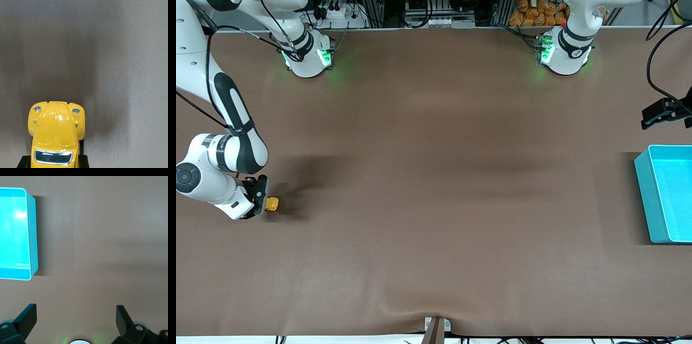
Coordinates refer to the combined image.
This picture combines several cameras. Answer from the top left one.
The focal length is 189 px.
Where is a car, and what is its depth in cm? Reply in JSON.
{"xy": [55, 159], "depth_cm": 13.1}
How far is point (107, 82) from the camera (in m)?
0.15
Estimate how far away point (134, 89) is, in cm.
15.3
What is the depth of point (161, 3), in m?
0.14
